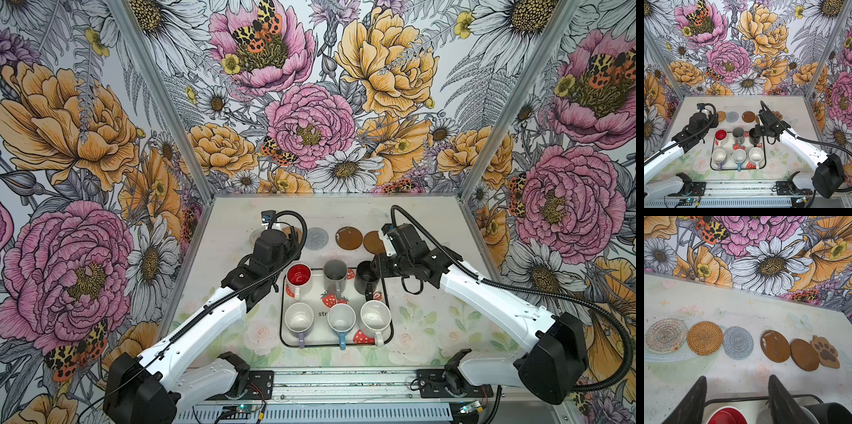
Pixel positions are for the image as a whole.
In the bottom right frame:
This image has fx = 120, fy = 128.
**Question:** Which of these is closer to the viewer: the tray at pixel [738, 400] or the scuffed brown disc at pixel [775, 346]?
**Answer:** the tray

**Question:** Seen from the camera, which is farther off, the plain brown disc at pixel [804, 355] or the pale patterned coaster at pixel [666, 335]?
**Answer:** the plain brown disc

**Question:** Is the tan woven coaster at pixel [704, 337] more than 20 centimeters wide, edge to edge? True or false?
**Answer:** false

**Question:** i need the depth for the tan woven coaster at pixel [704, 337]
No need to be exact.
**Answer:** about 36 centimeters

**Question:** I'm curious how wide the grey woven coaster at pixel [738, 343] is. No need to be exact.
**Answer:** about 10 centimeters

